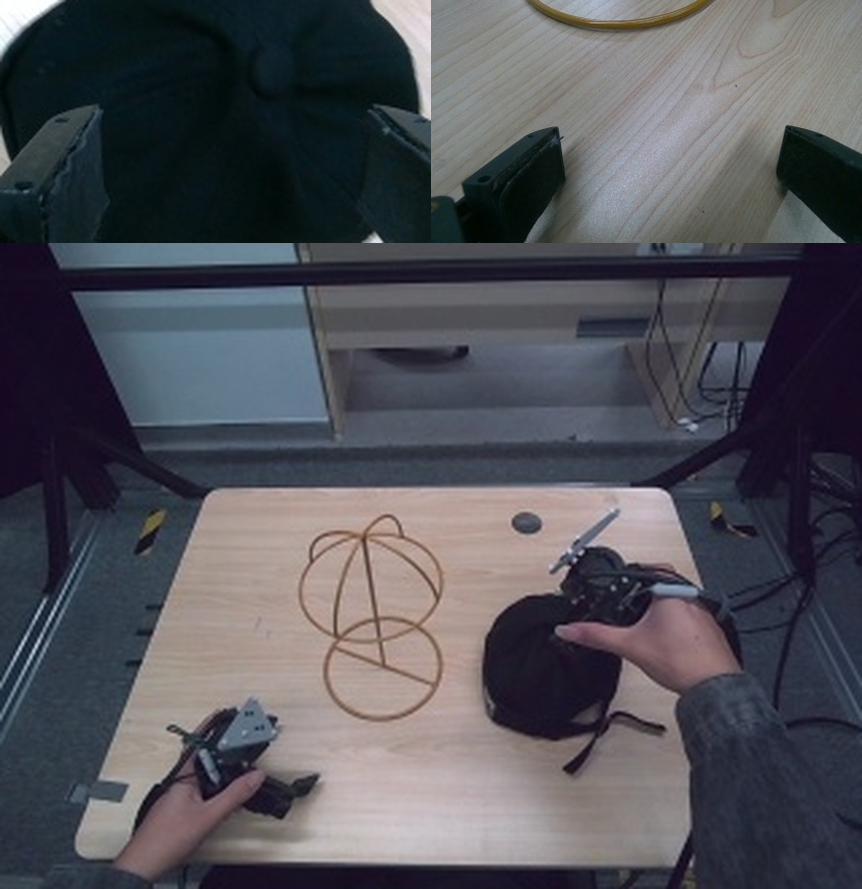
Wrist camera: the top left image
The vector from the surface at (123, 83) to the surface at (76, 24) has a length of 33 mm.
The vector from the surface at (45, 85) to the surface at (17, 172) has a length of 127 mm.
The vector from the surface at (20, 227) to the surface at (21, 233) has a length of 1 mm.
Measured from the camera, the surface at (76, 24) is 190 mm away.
